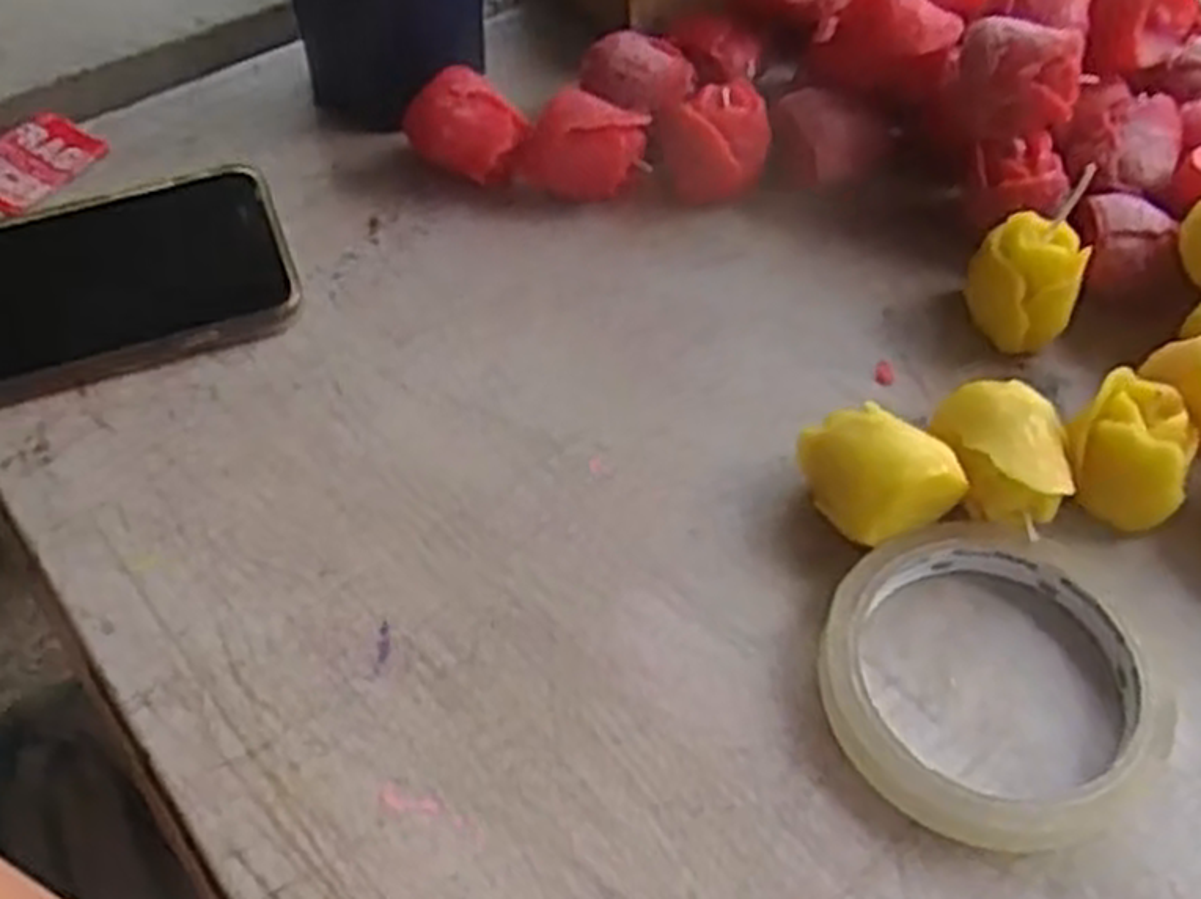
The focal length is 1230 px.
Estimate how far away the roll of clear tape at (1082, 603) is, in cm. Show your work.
Endpoints: (818, 687), (1171, 687)
Real size ≈ 9.6 cm
Size in pixels = 1171 − 818 = 353 px
Distance from the camera = focal length × real size / size in pixels = 1230 × 9.6 / 353 = 33.5 cm
